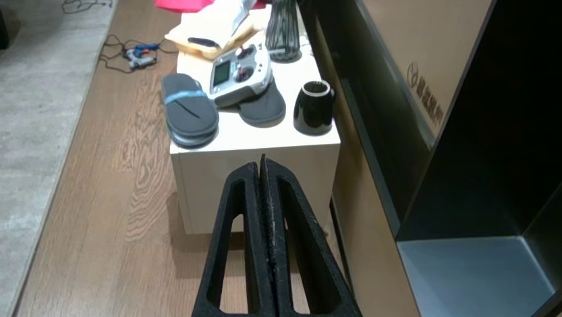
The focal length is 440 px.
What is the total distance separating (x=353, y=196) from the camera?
1116mm

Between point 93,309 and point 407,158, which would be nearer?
point 407,158

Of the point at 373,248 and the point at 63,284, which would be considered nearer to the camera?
the point at 373,248

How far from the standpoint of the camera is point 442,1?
696mm

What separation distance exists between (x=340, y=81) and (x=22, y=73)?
150.9 centimetres

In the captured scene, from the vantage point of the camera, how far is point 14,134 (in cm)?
156.8

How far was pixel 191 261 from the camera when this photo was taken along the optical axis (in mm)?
1213

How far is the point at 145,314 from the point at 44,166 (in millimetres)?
727

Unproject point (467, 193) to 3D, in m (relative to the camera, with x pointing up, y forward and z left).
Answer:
(-0.061, 0.786, -0.315)

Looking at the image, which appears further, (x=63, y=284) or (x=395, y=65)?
(x=63, y=284)

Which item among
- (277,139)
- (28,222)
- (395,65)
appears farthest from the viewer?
(28,222)

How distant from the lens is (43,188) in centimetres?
137.8

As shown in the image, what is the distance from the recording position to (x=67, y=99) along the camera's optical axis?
1.741 m

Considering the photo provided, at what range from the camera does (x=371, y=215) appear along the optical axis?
3.253ft

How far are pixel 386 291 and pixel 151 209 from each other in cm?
78.3

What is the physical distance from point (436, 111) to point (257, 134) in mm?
408

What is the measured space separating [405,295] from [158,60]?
1.594 m

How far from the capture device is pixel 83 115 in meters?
1.673

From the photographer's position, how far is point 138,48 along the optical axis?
2034 millimetres

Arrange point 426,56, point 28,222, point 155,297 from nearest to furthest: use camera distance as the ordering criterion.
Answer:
point 426,56 < point 155,297 < point 28,222

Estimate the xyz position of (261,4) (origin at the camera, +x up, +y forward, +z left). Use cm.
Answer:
(50.4, 146.0, 7.3)

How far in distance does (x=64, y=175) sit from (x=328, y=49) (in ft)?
3.181

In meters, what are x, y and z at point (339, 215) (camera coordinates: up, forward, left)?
(-0.160, 1.251, -0.158)
